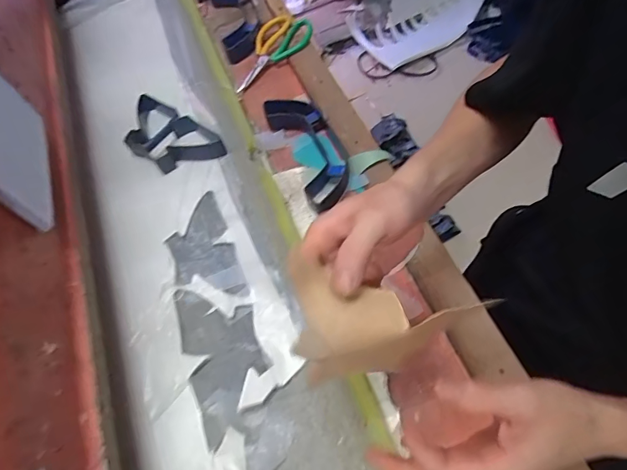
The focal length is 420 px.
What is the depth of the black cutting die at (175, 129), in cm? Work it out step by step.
Edge pixels: (138, 100), (226, 154)
Physical span ~ 16.9 cm
Apparent span = sqrt((226 - 138)**2 + (154 - 100)**2) = 103 px
Distance = focal length * physical span / apparent span = 420 * 16.9 / 103 = 68.9 cm
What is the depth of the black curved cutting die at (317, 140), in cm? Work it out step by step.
Edge pixels: (273, 99), (330, 209)
Physical span ~ 19.2 cm
Apparent span = sqrt((330 - 273)**2 + (209 - 99)**2) = 124 px
Distance = focal length * physical span / apparent span = 420 * 19.2 / 124 = 65.0 cm
